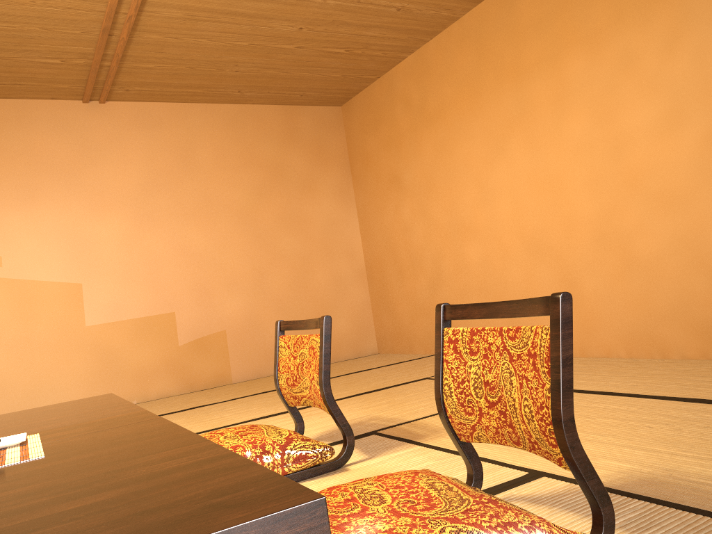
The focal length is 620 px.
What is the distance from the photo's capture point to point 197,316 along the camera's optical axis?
5296 millimetres

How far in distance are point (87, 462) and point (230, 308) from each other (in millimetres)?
4280

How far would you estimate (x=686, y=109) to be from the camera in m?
3.14

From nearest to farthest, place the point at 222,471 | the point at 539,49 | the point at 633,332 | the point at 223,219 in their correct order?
the point at 222,471
the point at 633,332
the point at 539,49
the point at 223,219

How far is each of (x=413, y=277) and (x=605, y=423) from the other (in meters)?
3.24

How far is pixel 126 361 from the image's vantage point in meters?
4.98

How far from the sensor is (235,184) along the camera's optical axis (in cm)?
557

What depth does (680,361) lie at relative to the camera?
3284 mm

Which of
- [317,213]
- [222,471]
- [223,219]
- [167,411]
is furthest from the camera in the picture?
[317,213]

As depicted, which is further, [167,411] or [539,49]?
[167,411]

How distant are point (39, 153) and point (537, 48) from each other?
3.77m

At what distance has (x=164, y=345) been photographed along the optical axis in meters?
5.14

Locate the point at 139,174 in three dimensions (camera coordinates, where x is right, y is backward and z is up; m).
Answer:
(-1.82, -5.17, 0.88)

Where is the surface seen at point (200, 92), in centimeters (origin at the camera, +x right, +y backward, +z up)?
(-132, -524, 158)

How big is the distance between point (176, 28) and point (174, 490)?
379 cm

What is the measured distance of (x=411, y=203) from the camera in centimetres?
533

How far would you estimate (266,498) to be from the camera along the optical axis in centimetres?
80

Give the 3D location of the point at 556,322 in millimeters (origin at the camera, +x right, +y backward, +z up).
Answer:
(399, -1225, -87)

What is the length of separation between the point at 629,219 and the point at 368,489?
2.73 m

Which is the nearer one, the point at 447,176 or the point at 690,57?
the point at 690,57

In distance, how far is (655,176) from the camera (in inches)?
131

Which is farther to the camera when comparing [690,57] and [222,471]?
[690,57]

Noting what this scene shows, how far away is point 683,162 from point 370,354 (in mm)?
3544
